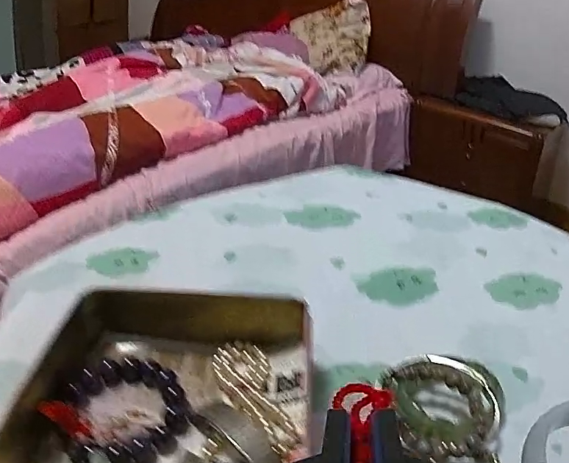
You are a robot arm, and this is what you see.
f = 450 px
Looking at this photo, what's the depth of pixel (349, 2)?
About 1.73 meters from the camera.

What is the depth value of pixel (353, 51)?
Somewhere near 1.70 meters.

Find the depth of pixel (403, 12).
About 1.67 meters.

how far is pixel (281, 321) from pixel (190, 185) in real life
0.78 meters

